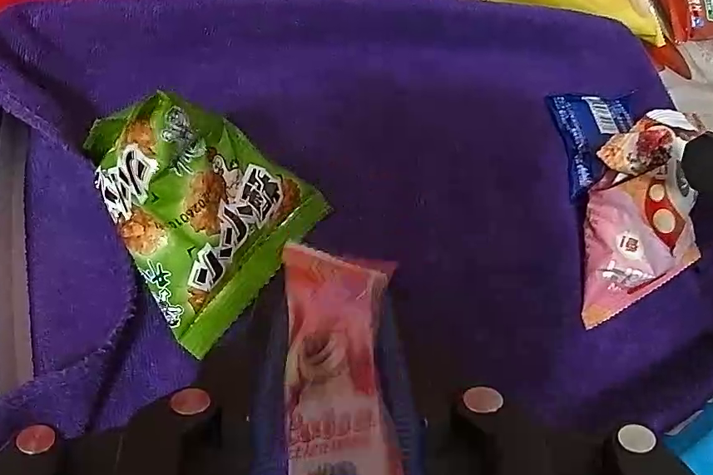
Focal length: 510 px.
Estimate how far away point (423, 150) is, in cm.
21.9
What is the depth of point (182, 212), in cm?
14.1
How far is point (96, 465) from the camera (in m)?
0.064
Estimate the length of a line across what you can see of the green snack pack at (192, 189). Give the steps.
Physical span ≈ 5.4 cm
Edge pixels: (132, 261), (242, 132)
Span in the image = sqrt((242 - 132)^2 + (261 - 132)^2) = 170 px
